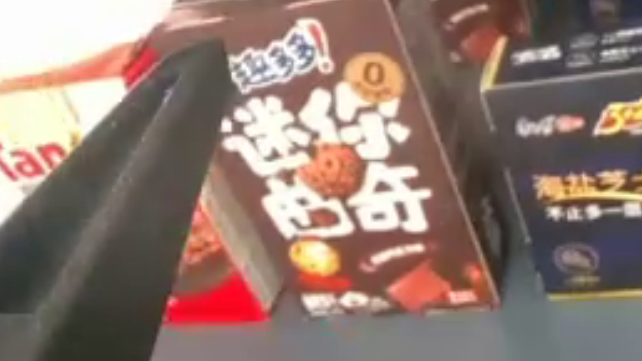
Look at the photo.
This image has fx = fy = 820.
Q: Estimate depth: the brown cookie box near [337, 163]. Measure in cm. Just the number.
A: 29.8
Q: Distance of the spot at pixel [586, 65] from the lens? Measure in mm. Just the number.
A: 255
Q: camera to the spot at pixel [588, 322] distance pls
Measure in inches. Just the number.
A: 11.9
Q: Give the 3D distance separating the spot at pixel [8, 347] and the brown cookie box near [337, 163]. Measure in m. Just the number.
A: 0.220
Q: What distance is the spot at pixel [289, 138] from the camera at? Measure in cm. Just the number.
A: 29.9
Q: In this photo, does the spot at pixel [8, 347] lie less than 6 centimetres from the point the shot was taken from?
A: no
